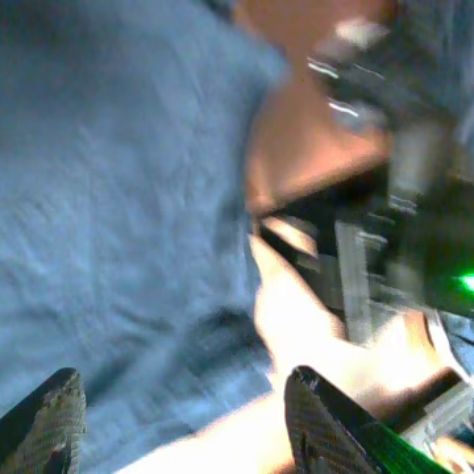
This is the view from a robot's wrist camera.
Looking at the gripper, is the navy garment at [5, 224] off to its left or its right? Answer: Left, judging by the image.
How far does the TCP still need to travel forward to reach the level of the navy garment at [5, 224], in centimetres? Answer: That'd be 11.7 cm.
